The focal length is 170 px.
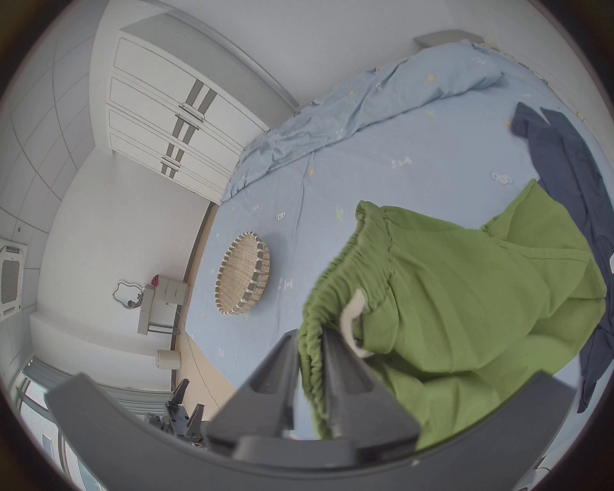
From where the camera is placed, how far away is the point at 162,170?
1.536 m

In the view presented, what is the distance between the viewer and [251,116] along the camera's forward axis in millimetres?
975

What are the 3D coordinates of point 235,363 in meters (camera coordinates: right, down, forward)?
(-0.234, 0.393, 0.454)

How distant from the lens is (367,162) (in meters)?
0.412

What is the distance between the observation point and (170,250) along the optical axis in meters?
2.451

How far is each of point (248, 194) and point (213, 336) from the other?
72.7 cm

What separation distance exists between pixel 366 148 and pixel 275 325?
22.27 inches

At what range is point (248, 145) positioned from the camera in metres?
1.149

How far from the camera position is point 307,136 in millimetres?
601

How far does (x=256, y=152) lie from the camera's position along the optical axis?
0.822 m

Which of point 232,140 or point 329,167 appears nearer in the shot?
point 329,167

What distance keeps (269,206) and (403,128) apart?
1.791 ft

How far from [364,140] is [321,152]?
0.174 m

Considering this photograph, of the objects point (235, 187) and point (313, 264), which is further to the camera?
point (235, 187)

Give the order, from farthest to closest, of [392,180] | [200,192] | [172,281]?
1. [172,281]
2. [200,192]
3. [392,180]

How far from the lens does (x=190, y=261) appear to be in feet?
9.386

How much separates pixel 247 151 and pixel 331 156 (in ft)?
2.558

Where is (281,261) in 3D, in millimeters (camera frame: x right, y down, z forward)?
(-73, 47, 483)

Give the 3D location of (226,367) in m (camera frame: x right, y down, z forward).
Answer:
(-0.284, 0.435, 0.477)

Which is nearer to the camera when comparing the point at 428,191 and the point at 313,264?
the point at 428,191

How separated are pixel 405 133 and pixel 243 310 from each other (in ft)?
2.227

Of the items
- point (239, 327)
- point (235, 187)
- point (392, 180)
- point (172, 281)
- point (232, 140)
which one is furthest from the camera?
point (172, 281)

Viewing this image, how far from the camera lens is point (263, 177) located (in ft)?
2.677
